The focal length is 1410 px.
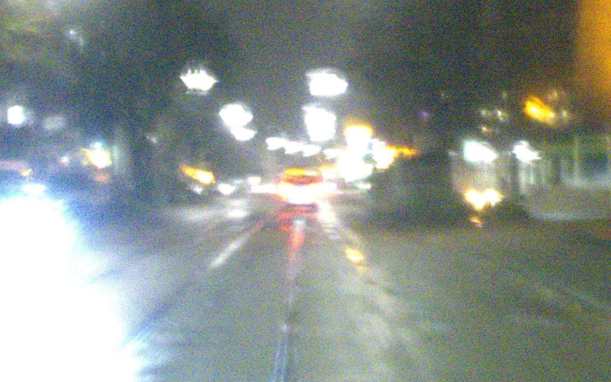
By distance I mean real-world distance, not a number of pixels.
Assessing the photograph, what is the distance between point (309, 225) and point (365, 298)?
56.8 metres

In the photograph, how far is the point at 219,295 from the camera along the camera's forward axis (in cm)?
1818

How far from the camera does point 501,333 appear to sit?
14.1 metres

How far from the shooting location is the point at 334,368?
11.4 m

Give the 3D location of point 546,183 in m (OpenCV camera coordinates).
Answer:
(8.46, -0.25, 49.53)

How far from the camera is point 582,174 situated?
155 ft

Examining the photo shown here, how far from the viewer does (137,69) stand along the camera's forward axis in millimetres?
70001

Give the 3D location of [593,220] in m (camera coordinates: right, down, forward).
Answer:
(9.57, 0.96, 46.90)

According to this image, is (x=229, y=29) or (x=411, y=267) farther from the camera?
(x=229, y=29)

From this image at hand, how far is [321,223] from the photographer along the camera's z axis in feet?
245

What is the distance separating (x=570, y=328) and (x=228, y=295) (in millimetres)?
5277

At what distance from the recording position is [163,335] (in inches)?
534

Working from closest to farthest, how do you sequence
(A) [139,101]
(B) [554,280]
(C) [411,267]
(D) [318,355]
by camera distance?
(D) [318,355] < (B) [554,280] < (C) [411,267] < (A) [139,101]

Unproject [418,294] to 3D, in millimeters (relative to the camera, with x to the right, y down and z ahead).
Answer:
(1460, 1332, 18271)

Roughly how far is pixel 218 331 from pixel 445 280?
7239 millimetres

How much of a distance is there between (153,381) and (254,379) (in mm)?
797

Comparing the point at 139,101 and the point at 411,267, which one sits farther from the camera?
the point at 139,101

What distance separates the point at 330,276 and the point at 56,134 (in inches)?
1039

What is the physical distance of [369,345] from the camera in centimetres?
1258

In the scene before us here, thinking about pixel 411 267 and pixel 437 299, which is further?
pixel 411 267

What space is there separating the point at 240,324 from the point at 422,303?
3.45 metres

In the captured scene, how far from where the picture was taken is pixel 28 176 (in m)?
46.3

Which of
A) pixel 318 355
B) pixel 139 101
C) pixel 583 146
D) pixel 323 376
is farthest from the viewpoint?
pixel 139 101
